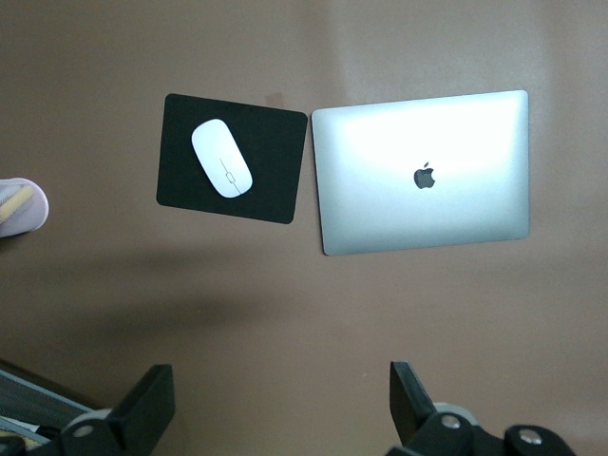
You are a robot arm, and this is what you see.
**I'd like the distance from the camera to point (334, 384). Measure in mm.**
Roughly 585 mm from the viewpoint.

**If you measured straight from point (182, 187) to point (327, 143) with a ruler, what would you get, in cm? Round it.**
22 cm

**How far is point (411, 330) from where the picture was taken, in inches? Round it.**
The depth is 22 in.

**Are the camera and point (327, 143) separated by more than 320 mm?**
yep

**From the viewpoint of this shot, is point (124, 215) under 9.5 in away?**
nope

